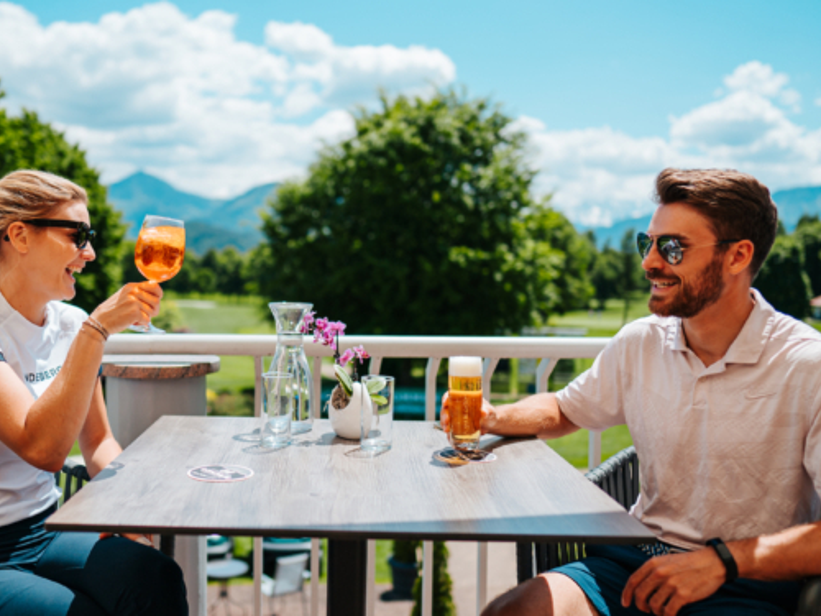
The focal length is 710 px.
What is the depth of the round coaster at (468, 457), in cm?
177.0
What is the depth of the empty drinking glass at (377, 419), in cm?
183.7
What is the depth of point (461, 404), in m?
1.741
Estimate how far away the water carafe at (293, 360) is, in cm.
186.1
